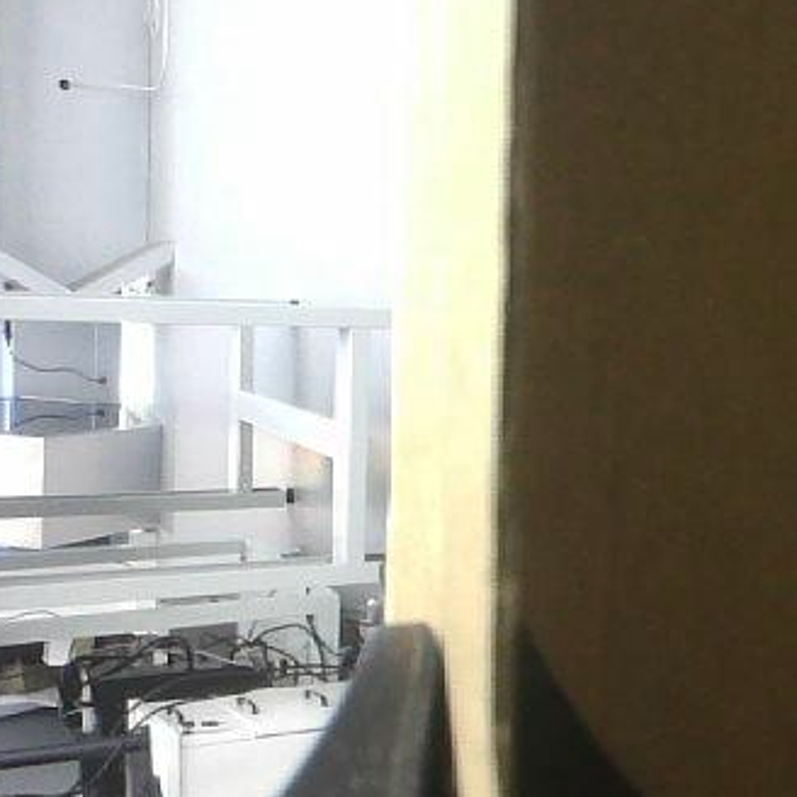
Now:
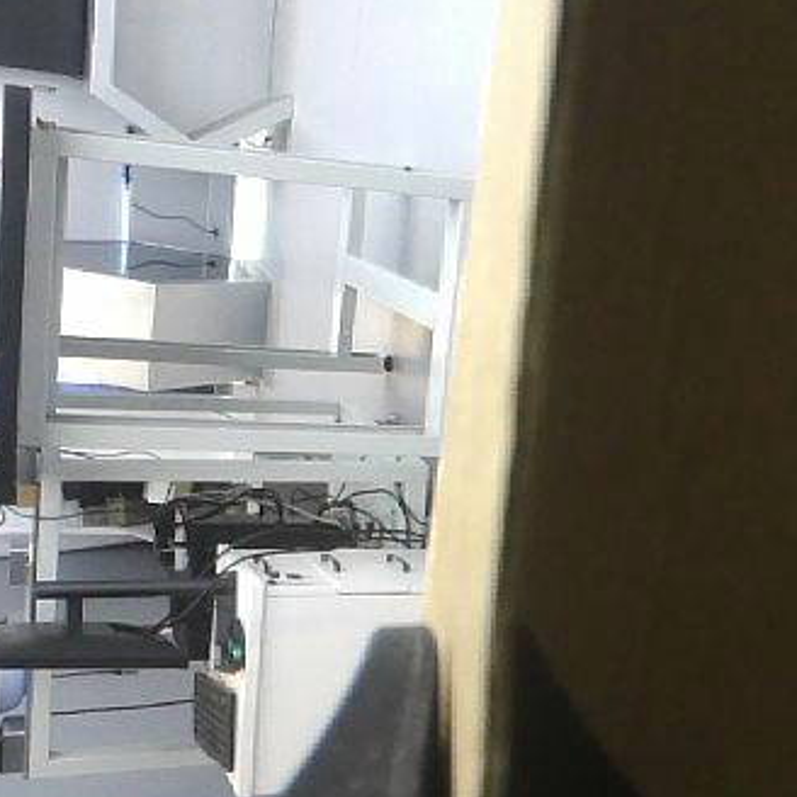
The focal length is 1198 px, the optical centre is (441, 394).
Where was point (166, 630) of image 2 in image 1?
[77, 796]
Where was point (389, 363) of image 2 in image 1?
[291, 495]
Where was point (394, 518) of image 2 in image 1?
[309, 652]
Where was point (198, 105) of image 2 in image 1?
[77, 257]
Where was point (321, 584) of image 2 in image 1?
[239, 728]
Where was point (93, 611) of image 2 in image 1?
out of view
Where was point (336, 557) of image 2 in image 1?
[252, 699]
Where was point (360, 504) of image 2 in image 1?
[273, 641]
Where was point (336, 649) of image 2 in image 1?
[259, 795]
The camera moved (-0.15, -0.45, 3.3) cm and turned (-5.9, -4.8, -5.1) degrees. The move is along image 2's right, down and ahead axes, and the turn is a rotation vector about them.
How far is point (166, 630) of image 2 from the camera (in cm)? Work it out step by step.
In image 1: (77, 796)
Lens distortion: small
Without the rotation = (77, 796) rotated by (5.9, 4.8, 5.1) degrees = (165, 628)
Parallax in y = 628 - 630 = -2 px, too small to triangulate
Estimated depth: about 286.8 cm
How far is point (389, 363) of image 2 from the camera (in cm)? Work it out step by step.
In image 1: (291, 495)
Lens distortion: small
Without the rotation = (291, 495) rotated by (5.9, 4.8, 5.1) degrees = (390, 362)
Parallax in x = 390 - 389 = 1 px, too small to triangulate
Estimated depth: about 351.8 cm
